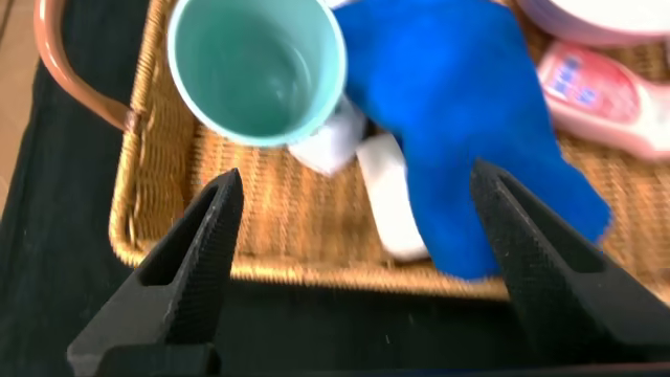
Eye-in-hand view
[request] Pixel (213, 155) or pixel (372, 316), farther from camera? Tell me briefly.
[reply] Out of pixel (213, 155) and pixel (372, 316), the one further from the camera is pixel (213, 155).
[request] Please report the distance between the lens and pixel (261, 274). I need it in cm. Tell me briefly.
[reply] The camera is separated from pixel (261, 274) by 19.3 centimeters.
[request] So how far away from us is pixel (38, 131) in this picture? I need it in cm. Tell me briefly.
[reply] The camera sees pixel (38, 131) at a depth of 33.2 centimeters.
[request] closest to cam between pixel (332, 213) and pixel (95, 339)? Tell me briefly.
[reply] Of pixel (332, 213) and pixel (95, 339), nearest the camera position is pixel (95, 339).
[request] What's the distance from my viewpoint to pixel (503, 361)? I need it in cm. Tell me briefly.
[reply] Along the camera's viewing axis, pixel (503, 361) is 22.1 centimeters out.
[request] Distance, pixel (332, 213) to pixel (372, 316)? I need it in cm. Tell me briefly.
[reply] A straight line from pixel (332, 213) to pixel (372, 316) would be 7.9 centimeters long.
